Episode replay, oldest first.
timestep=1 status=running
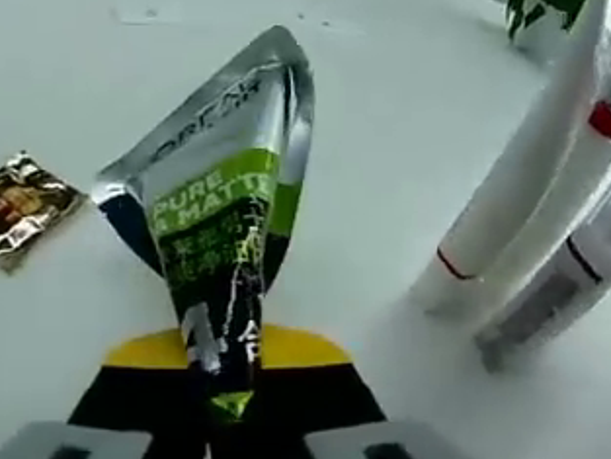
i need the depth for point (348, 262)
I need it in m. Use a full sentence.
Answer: The distance between the lens and point (348, 262) is 0.233 meters.
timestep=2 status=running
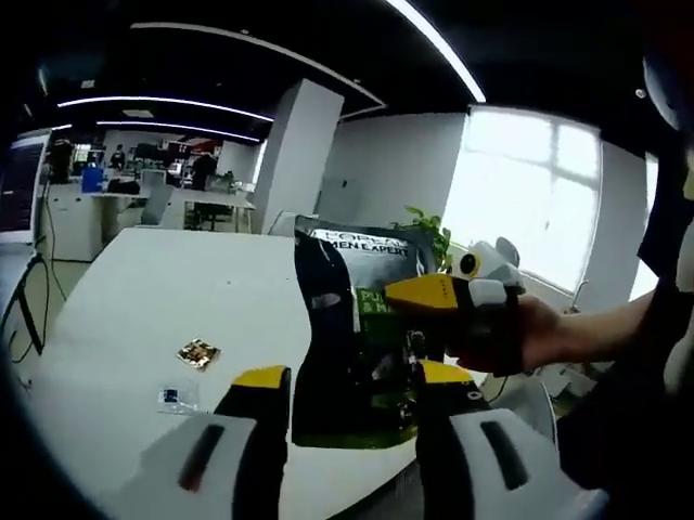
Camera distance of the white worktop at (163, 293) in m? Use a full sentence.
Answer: Seen from the camera, the white worktop at (163, 293) lies at a depth of 0.416 meters.
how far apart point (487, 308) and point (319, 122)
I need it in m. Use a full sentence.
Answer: The vector from point (487, 308) to point (319, 122) has a length of 3.285 meters.
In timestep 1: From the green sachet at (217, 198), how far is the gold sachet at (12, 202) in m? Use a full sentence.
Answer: The distance from the green sachet at (217, 198) to the gold sachet at (12, 202) is 0.153 meters.
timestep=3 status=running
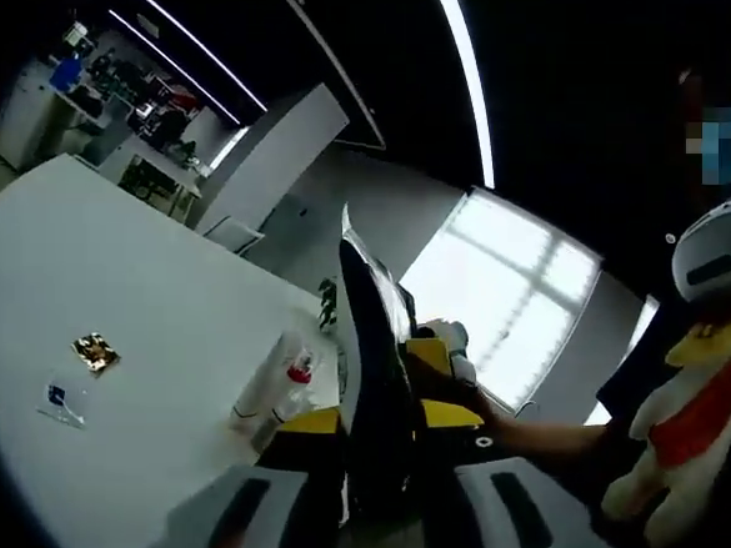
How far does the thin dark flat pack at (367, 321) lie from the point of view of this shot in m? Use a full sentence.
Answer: The thin dark flat pack at (367, 321) has a depth from the camera of 0.103 meters.
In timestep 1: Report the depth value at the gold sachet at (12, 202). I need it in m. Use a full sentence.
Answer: The range from the camera to the gold sachet at (12, 202) is 0.183 meters.
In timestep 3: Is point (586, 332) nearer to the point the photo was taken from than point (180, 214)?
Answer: Yes
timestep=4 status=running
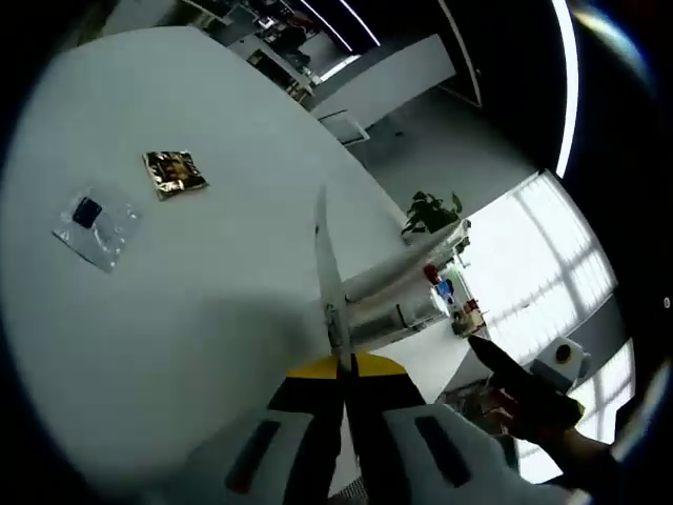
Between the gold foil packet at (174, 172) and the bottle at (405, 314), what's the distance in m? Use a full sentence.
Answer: Measured in 3D, the distance from the gold foil packet at (174, 172) to the bottle at (405, 314) is 0.285 meters.
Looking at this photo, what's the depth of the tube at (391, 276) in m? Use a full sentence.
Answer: Measured from the camera, the tube at (391, 276) is 0.231 meters away.
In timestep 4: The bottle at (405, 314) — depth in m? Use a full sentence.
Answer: Relative to the camera, the bottle at (405, 314) sits at a depth of 0.221 meters.
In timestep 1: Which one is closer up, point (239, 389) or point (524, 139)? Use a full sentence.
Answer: Weighing point (239, 389) against point (524, 139) for camera distance, the nearer is point (239, 389).
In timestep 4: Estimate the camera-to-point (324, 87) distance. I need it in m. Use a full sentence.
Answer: From where the picture was taken, point (324, 87) is about 2.363 meters away.
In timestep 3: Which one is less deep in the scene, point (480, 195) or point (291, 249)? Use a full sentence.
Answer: Point (480, 195) and point (291, 249) differ in depth, and the closer of them is point (480, 195).
